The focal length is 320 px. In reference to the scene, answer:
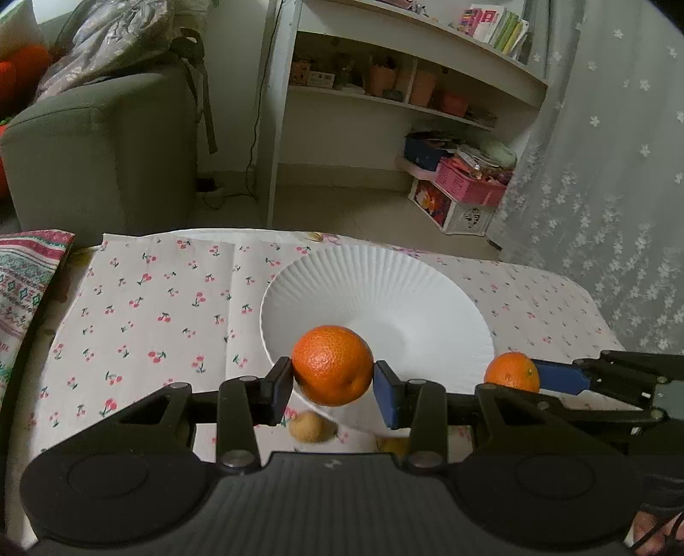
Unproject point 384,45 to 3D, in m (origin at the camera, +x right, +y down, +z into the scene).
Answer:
(0.134, -0.631, 0.624)

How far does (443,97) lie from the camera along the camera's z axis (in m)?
1.011

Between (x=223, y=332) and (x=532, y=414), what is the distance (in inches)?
10.13

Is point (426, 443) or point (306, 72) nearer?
point (426, 443)

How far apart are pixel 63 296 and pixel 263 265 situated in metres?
0.239

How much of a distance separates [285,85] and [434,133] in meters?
0.753

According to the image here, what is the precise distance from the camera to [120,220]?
1.045 feet

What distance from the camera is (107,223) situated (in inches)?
12.26

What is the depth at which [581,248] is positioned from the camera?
0.733 meters

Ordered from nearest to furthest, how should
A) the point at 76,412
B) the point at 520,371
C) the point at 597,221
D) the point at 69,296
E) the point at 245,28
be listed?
the point at 520,371 < the point at 76,412 < the point at 69,296 < the point at 597,221 < the point at 245,28

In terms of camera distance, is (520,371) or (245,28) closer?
(520,371)

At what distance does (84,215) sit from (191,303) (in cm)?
19.4

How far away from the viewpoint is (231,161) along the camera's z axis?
106.3 cm

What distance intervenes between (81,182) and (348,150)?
1124mm

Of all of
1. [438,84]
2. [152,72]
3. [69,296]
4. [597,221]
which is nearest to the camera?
[69,296]

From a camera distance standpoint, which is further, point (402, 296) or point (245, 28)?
point (245, 28)

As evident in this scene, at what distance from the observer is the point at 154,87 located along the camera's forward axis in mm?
341

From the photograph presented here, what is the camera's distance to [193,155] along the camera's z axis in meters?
0.825

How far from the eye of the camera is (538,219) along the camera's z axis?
35.17 inches

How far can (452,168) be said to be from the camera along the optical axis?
41.83 inches

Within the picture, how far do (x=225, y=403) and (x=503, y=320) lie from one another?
0.366 meters

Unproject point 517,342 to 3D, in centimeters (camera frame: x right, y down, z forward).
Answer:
(22.2, 6.0, 33.3)

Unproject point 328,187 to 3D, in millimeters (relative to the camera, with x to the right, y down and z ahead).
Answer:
(-16, -444, 1301)
